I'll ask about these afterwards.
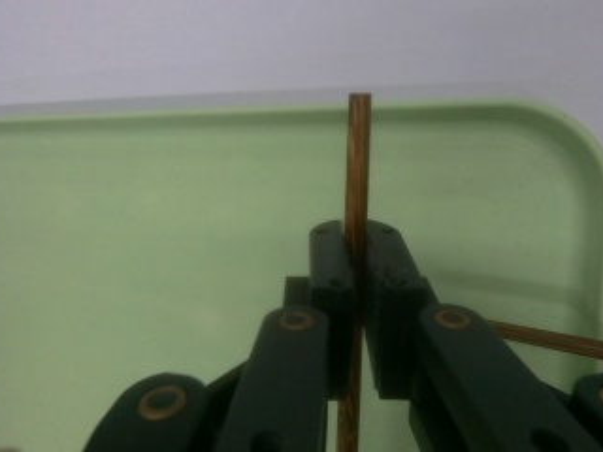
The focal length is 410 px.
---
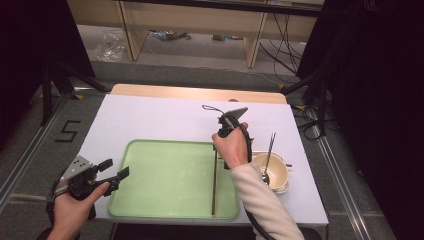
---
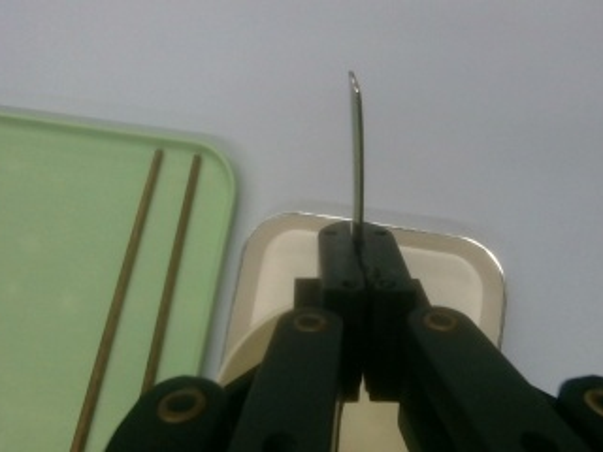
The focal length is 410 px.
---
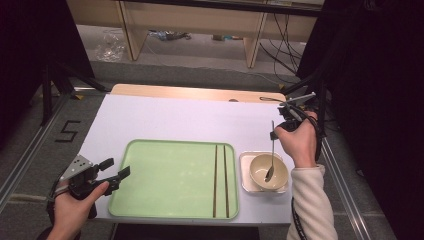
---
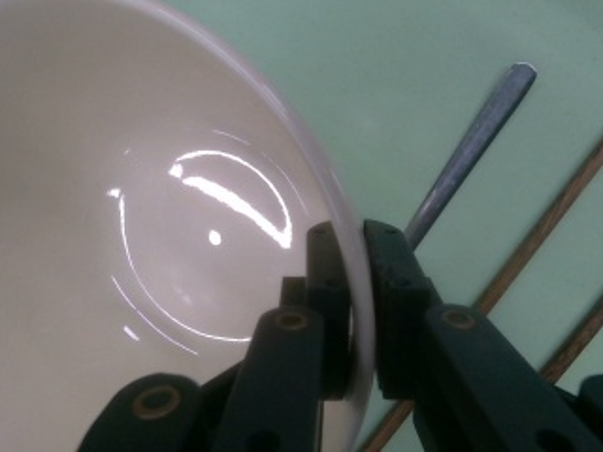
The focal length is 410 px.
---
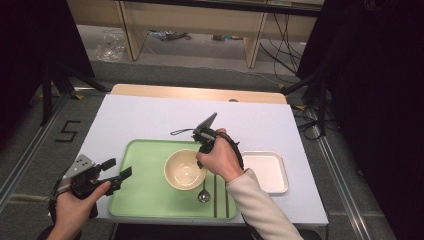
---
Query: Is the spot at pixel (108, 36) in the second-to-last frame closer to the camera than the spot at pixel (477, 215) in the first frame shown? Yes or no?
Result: yes
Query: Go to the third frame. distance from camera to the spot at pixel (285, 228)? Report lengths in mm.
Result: roughly 254mm
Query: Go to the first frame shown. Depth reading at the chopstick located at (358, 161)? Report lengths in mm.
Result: roughly 98mm
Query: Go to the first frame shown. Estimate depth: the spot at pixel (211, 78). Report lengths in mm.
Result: roughly 180mm
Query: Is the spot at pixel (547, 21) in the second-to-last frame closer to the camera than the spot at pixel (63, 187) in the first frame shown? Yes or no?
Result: yes
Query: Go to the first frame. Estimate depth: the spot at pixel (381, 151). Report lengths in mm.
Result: roughly 150mm
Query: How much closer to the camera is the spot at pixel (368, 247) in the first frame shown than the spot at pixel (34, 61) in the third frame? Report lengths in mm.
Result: 222mm
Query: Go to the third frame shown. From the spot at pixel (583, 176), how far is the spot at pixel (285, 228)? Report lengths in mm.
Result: roughly 172mm
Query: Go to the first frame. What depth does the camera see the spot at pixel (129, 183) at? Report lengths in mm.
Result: roughly 195mm
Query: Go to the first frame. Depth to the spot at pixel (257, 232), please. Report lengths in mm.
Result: roughly 170mm
